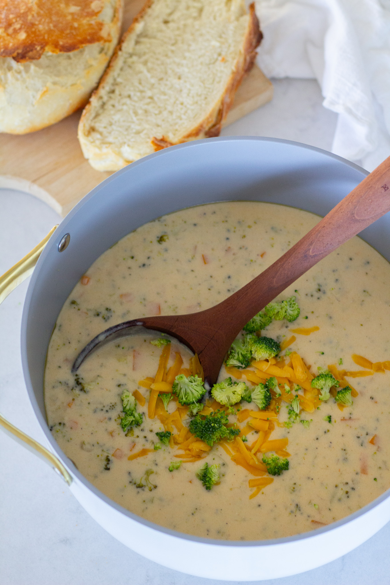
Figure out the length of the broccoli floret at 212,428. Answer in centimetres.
about 3cm
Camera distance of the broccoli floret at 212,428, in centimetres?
about 54cm
